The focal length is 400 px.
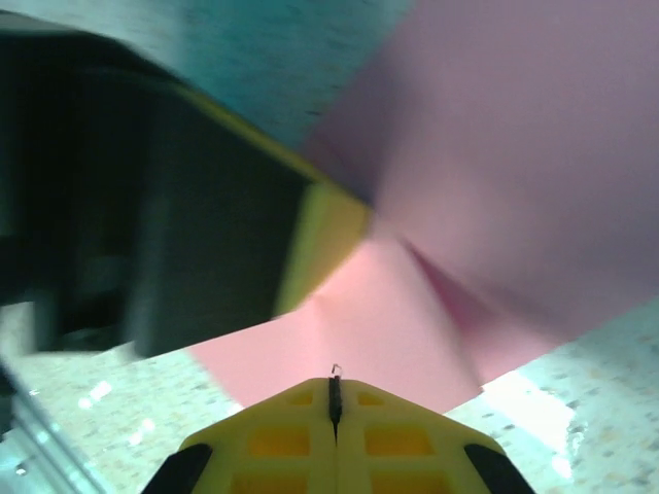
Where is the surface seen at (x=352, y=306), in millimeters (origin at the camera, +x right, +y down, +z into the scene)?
(7, 19, 137)

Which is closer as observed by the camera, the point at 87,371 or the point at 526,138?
the point at 526,138

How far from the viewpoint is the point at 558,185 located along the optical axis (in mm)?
99

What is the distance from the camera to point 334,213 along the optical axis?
0.098 m

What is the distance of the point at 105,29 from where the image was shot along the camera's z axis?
6.60 inches

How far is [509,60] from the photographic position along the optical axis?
99mm

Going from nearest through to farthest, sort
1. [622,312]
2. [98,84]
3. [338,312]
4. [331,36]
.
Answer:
[98,84], [622,312], [331,36], [338,312]

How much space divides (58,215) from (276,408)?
2.15 inches

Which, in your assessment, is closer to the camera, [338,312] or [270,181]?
[270,181]

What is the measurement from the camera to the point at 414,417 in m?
0.071

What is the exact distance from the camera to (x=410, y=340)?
0.129 metres

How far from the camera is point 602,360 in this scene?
0.337 ft

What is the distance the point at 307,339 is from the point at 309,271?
0.058 m

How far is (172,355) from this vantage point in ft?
0.636

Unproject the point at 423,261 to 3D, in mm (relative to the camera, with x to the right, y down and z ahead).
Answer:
(28, 3, 121)

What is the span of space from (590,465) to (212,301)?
0.111m

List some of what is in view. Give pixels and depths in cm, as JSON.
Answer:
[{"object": "paper", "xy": [494, 154], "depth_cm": 10.5}]

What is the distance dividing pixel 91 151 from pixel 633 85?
4.45 inches
